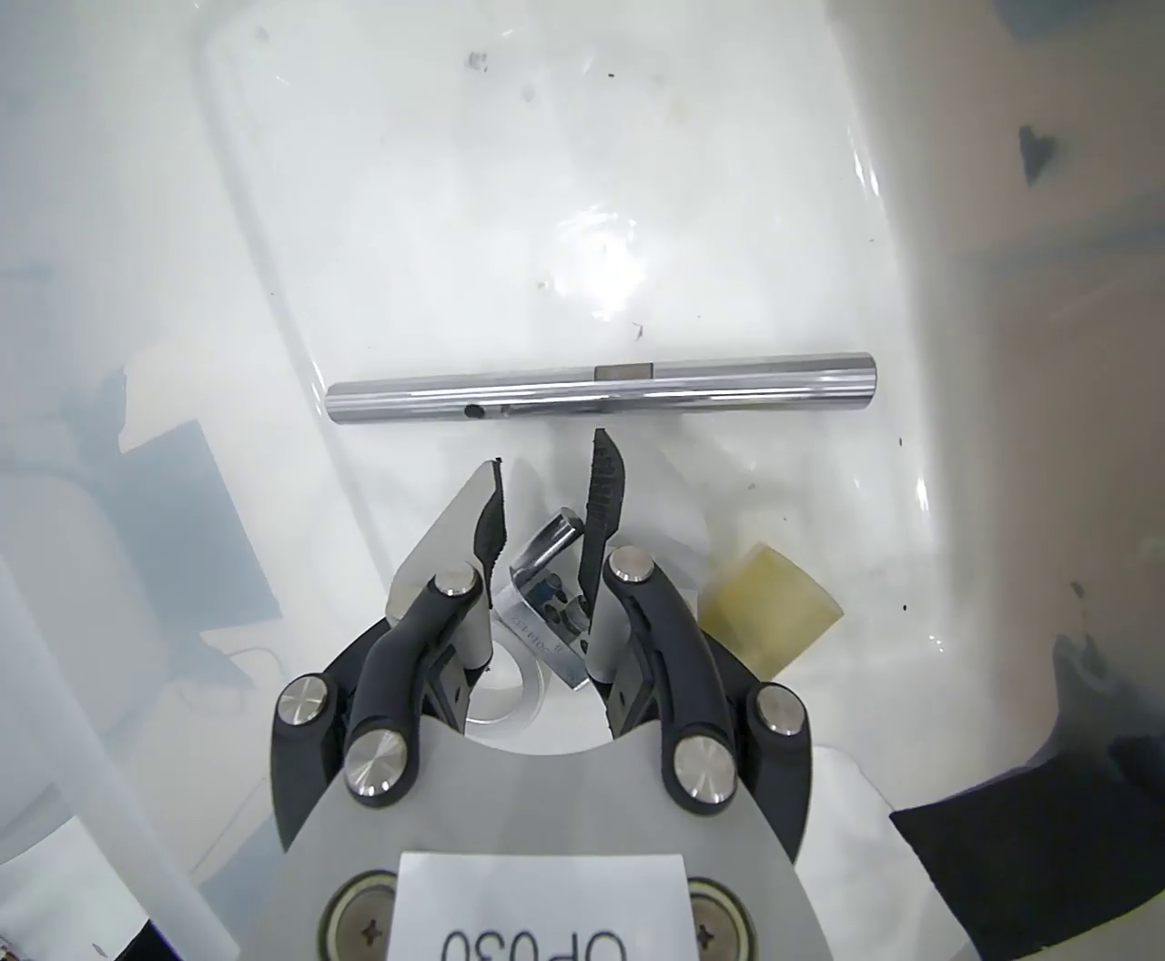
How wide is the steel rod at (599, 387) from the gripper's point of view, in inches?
0.6 in
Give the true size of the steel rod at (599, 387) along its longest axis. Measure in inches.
6.8 in
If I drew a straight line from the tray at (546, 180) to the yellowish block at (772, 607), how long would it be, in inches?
5.6 in
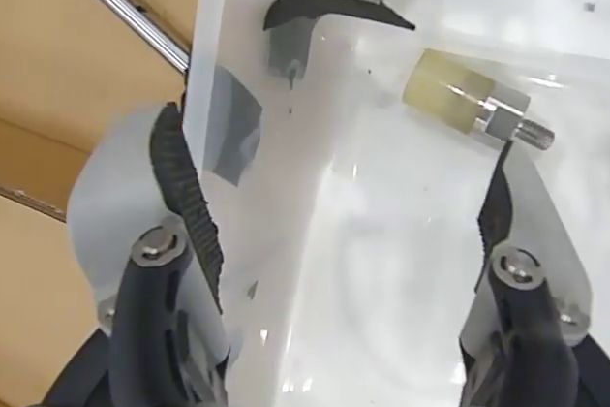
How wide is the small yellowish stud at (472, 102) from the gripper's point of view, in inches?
0.9 in
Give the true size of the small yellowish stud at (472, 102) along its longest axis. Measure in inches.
2.4 in
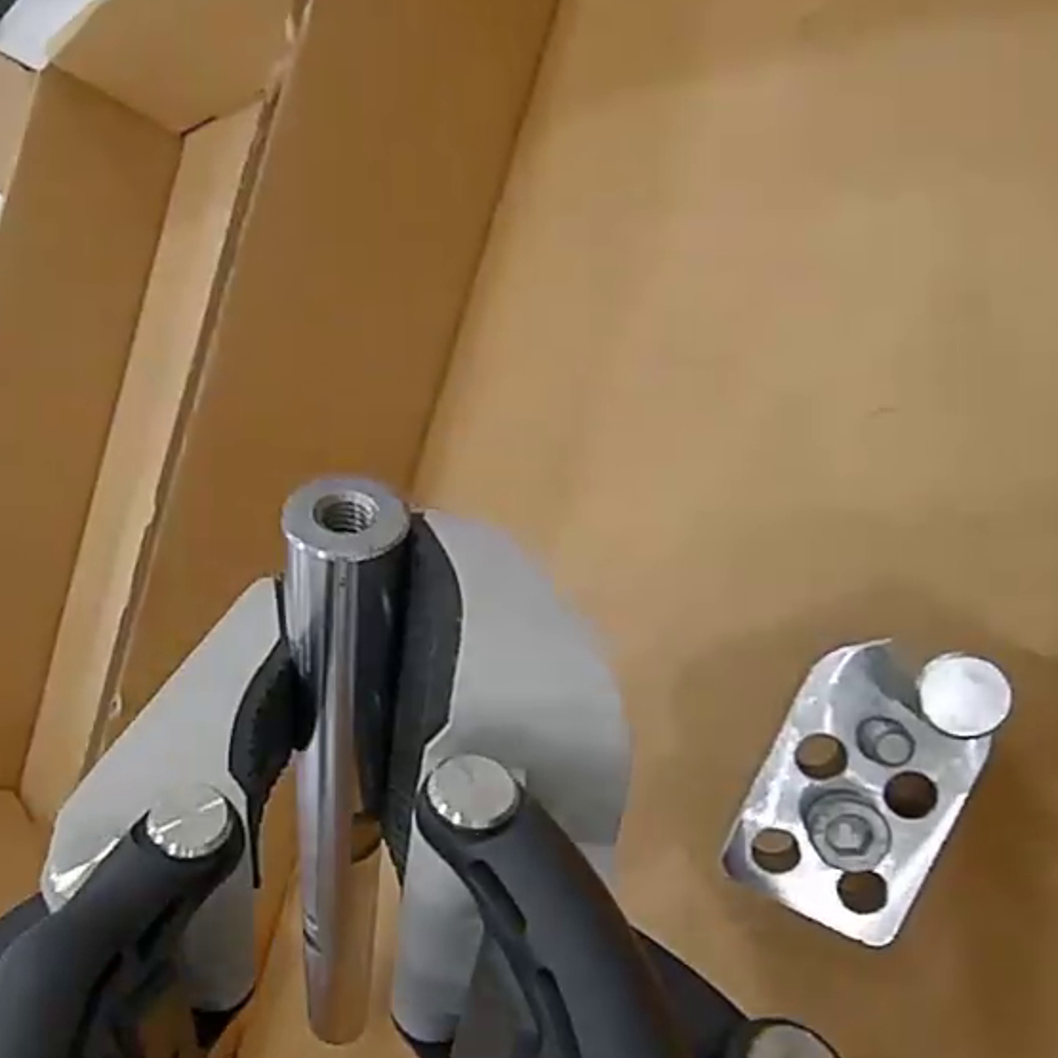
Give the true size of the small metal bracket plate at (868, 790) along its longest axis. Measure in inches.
1.6 in
